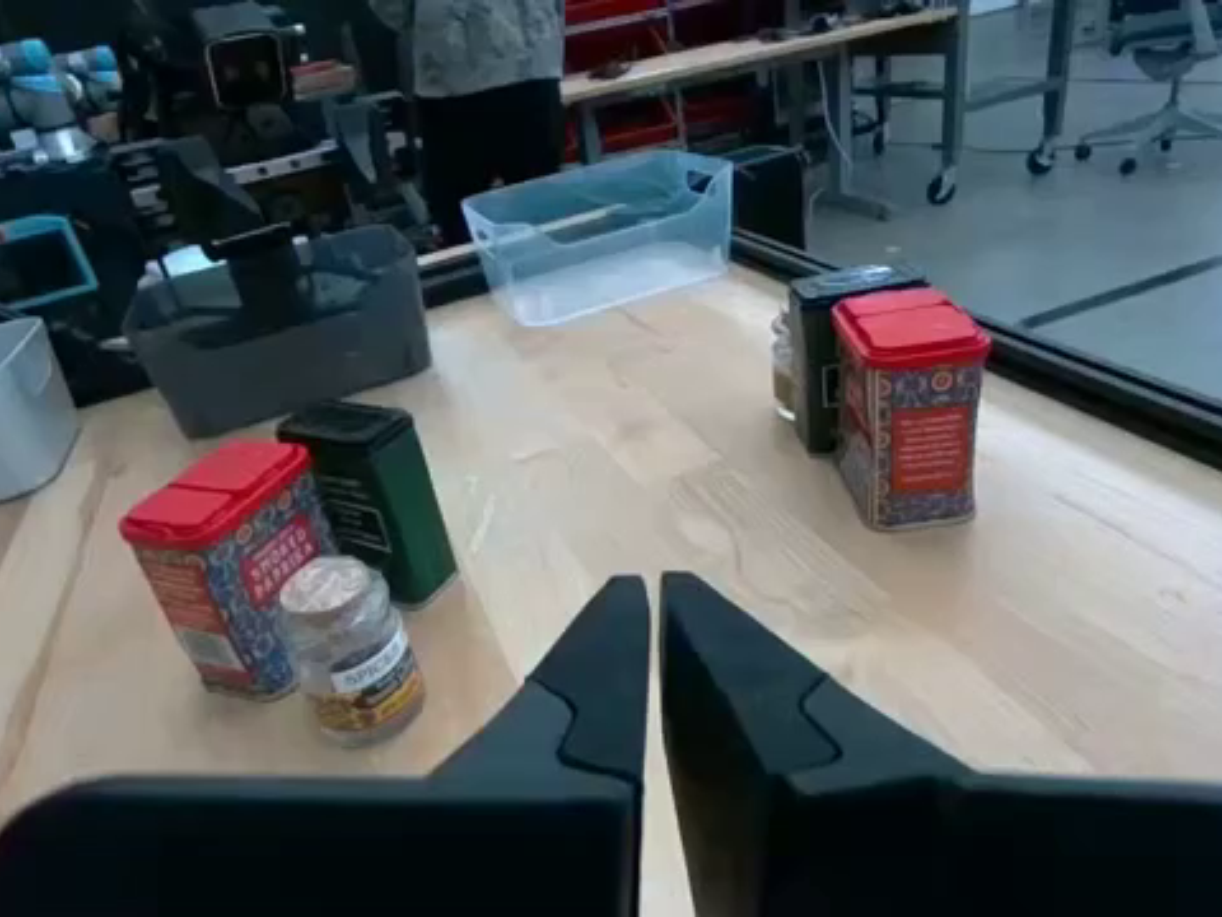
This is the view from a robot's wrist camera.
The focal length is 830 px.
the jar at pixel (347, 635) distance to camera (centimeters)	27.3
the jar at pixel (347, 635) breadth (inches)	1.4
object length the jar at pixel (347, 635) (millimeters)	67
